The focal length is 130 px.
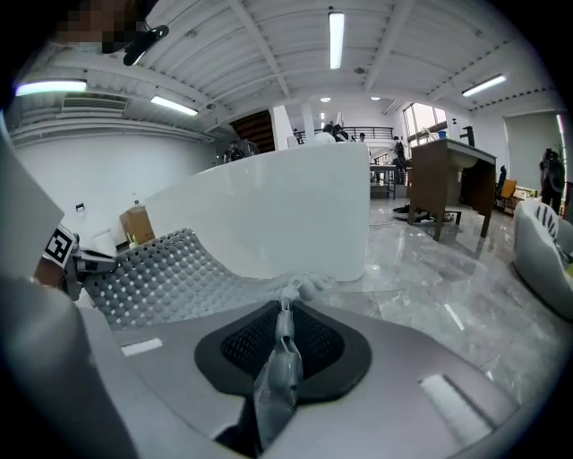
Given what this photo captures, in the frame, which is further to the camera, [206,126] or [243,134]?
[243,134]

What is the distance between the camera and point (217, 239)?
0.617 m

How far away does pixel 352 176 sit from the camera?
16.09 inches

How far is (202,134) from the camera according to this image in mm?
3246

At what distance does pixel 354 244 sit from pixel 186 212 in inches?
31.50

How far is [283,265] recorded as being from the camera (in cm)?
57.9

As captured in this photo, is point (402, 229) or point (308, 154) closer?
point (308, 154)

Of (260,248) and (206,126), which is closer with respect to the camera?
(260,248)

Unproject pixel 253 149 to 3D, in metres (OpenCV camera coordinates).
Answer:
(-0.944, -2.453, 3.594)

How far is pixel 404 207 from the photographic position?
1260 mm

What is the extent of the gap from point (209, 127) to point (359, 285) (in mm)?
4926

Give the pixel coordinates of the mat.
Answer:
[153,270]

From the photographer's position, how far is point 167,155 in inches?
104.37

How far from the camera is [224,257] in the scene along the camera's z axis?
64.5 cm

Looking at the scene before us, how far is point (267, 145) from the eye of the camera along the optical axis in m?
4.196

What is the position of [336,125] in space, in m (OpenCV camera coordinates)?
(0.982, -2.081, 2.172)

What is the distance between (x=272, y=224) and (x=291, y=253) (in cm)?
13.9

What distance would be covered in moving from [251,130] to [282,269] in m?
4.641
